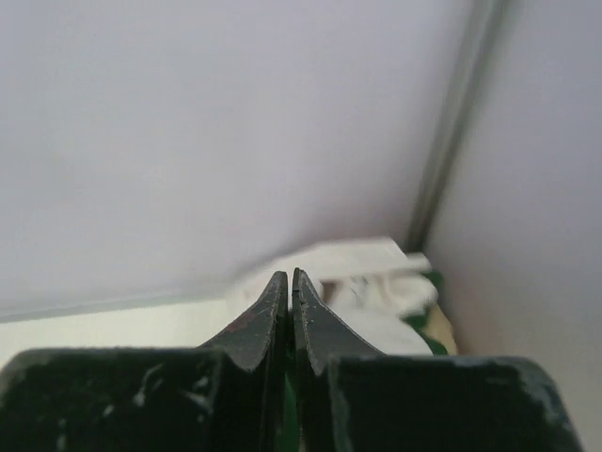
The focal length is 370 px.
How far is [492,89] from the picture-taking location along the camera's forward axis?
1.165 ft

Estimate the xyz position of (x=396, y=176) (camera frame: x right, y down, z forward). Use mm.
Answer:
(133, -73, 513)

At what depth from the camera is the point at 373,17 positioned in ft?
1.159

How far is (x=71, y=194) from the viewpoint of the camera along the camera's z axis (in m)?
0.477

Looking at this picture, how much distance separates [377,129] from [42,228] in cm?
48.1

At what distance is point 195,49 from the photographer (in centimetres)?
35.5

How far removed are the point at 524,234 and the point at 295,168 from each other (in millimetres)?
271

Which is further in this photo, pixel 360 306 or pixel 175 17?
pixel 360 306

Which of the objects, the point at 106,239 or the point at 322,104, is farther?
the point at 106,239

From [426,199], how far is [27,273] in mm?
637

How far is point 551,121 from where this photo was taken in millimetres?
288

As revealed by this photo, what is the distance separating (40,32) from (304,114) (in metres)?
0.261

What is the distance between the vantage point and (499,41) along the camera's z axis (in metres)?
0.337

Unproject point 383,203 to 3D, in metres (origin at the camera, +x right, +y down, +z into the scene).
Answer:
(0.124, -0.038, 0.555)

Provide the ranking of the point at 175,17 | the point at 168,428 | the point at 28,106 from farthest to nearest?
the point at 28,106
the point at 175,17
the point at 168,428

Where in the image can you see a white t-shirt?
(377, 274)

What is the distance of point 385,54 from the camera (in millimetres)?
381

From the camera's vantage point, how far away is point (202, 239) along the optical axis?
574 mm
